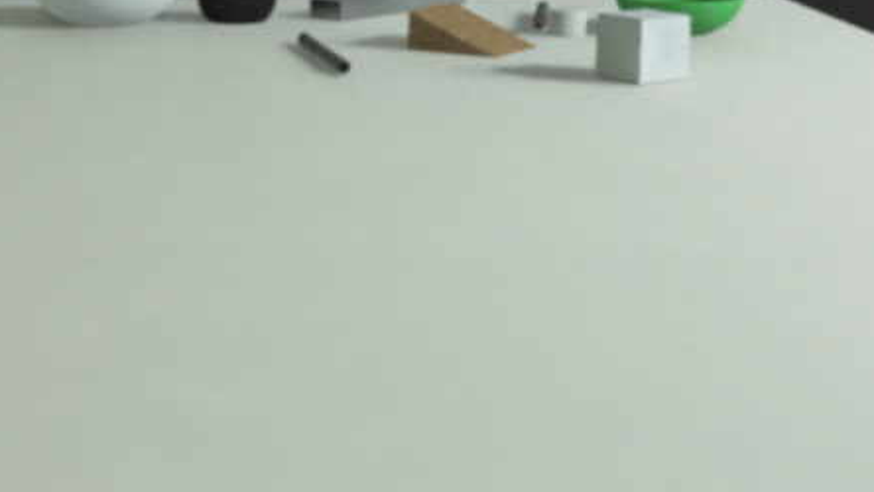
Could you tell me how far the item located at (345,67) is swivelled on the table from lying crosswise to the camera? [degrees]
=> 75
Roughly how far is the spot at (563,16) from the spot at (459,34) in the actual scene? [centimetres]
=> 9.5
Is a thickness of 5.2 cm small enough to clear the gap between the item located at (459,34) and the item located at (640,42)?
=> yes
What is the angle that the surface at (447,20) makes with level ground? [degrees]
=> 21
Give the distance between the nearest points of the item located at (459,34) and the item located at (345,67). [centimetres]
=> 5.2
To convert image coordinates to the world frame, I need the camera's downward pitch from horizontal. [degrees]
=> 14
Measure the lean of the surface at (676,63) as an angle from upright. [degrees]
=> 0
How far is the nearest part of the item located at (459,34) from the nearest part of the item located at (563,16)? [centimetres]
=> 4.6
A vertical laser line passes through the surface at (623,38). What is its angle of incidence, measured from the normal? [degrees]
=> 90
